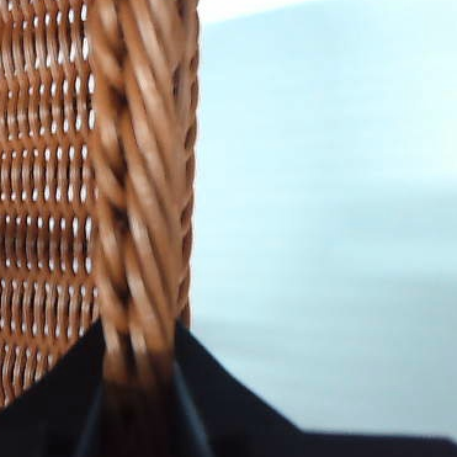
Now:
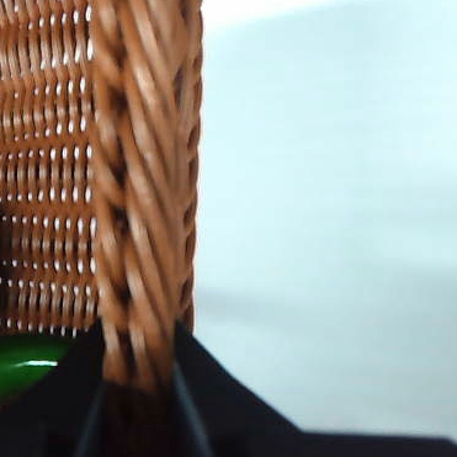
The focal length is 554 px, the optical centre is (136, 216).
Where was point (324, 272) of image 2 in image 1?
[231, 299]
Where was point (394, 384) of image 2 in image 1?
[297, 401]
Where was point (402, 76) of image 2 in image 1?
[290, 114]
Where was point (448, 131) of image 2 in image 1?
[332, 162]
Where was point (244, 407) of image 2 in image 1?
on the gripper
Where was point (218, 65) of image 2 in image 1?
hidden
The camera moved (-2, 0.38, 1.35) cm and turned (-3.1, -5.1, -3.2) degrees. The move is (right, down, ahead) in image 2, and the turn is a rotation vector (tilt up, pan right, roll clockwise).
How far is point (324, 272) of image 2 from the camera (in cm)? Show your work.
Same point in image 1: (231, 299)
Lens distortion: small
Corrected for the turn = (231, 299) rotated by (3.1, 5.1, 3.2) degrees = (278, 276)
Disparity in x = 278 - 324 = -46 px
Pixels from centre = 278 - 136 = 142 px
Depth = (focal length · move right - pixels from centre · move ahead) / disparity = (554 · (-2) - 142 · 1.35) / (-46) = (-1108 - 191.7) / (-46) = -1299.7 / (-46) = 28.3 cm
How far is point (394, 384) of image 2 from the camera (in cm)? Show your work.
Same point in image 1: (297, 401)
Lens distortion: small
Corrected for the turn = (297, 401) rotated by (3.1, 5.1, 3.2) degrees = (339, 383)
Disparity in x = 339 - 394 = -55 px
Pixels from centre = 339 - 136 = 203 px
Depth = (focal length · move right - pixels from centre · move ahead) / disparity = (554 · (-2) - 203 · 1.35) / (-55) = (-1108 - 274.05) / (-55) = -1382.05 / (-55) = 25.1 cm
